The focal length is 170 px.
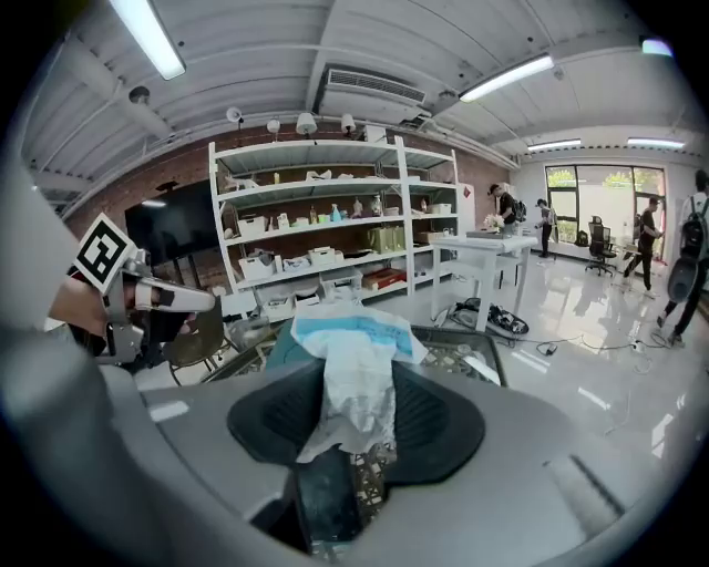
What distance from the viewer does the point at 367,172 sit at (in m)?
2.14

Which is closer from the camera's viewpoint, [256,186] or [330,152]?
[256,186]

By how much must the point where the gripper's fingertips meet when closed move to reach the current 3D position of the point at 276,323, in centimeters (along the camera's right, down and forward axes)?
(-88.0, 42.2, 156.0)

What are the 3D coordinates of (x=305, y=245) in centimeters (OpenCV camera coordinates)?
(-69.8, -45.5, 210.5)

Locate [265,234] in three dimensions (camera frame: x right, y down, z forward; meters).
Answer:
(-0.847, -0.417, 1.376)

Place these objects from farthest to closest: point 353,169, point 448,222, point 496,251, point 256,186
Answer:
1. point 448,222
2. point 353,169
3. point 256,186
4. point 496,251

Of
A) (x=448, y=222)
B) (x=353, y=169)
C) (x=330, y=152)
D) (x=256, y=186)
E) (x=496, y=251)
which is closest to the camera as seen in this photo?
(x=496, y=251)

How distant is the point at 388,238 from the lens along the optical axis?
185.4cm

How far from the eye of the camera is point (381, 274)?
2298mm

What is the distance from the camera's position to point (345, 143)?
141.3 centimetres

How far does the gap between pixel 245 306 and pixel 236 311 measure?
0.517 ft

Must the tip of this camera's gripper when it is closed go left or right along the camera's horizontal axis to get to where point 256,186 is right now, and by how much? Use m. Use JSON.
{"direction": "left", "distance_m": 0.935}

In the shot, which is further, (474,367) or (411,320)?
(411,320)

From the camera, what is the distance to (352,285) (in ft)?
5.68

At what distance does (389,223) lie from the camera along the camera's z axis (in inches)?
86.07

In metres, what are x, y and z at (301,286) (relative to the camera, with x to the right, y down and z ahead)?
(-0.759, 0.084, 2.170)

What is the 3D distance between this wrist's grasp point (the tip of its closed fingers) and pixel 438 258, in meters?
1.42

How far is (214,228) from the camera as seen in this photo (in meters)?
1.34

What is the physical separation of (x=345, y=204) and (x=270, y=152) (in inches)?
44.10

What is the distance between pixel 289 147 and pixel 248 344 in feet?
6.15

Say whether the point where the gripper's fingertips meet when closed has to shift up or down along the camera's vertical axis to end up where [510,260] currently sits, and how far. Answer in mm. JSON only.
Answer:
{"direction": "up", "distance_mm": 218}

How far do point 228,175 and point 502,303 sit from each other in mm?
3468

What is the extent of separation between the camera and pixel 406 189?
175.4 cm

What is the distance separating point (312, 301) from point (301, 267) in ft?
1.31

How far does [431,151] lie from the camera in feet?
7.97

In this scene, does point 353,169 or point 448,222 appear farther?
point 448,222

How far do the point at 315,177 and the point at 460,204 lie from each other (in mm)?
2055
